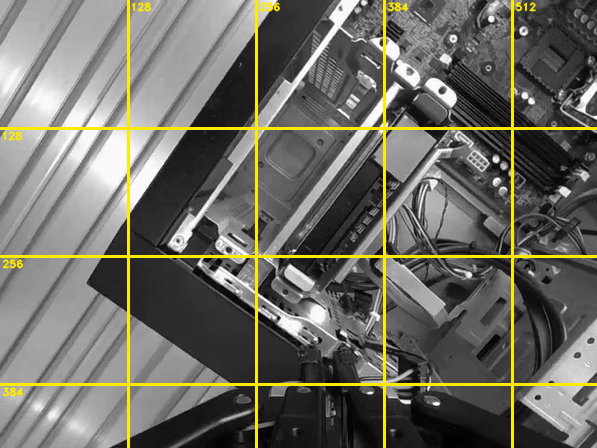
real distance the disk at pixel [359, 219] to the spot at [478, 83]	20 centimeters
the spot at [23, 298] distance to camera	35 centimeters
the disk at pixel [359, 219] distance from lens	19 centimeters
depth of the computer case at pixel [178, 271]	17 centimeters
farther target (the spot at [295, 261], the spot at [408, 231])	the spot at [408, 231]
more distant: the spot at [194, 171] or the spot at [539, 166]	the spot at [539, 166]
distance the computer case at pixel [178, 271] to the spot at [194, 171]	5 centimeters
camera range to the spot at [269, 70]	16 centimeters
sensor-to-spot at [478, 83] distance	30 centimeters
